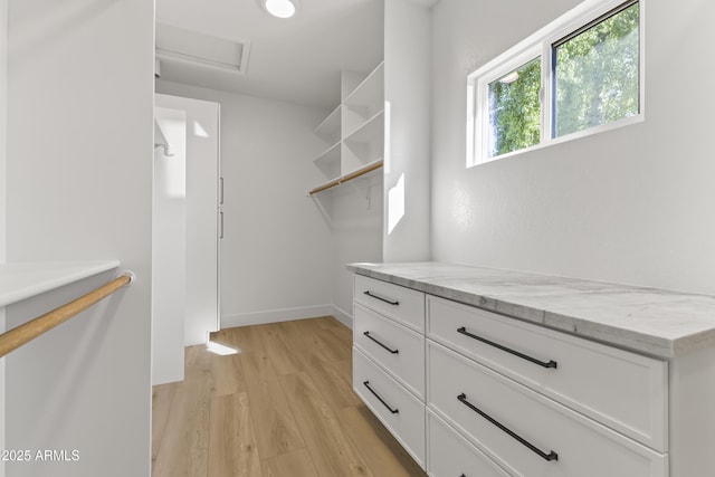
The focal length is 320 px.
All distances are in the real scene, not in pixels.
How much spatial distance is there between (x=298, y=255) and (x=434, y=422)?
8.91 ft

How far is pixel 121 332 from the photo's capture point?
37.7 inches

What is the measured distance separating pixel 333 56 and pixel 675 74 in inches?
93.5

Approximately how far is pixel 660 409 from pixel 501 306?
0.35 m

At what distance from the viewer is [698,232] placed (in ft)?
3.14

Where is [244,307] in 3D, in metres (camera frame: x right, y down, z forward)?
(-1.21, 0.74, 3.39)

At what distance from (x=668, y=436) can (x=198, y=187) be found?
3068 mm

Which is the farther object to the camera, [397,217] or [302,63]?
[302,63]

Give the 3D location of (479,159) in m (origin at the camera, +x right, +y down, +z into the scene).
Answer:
(0.72, -0.46, 1.87)

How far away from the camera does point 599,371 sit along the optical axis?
2.16 feet

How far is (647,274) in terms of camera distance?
3.52 ft

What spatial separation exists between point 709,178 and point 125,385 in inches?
72.4

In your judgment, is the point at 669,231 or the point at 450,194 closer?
the point at 669,231

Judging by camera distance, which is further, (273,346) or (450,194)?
(273,346)

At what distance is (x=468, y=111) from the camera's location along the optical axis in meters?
1.87

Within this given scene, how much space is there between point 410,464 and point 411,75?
2.18m

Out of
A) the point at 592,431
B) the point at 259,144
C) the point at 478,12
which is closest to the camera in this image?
the point at 592,431

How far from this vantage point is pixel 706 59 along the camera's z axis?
0.94m

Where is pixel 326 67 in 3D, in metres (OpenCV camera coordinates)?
(-0.28, -1.57, 2.92)

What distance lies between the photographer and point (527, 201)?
1.50 meters

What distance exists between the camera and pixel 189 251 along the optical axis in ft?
9.17

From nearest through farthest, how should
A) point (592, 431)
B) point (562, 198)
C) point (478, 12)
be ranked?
point (592, 431) < point (562, 198) < point (478, 12)

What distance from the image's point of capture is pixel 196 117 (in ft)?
9.07
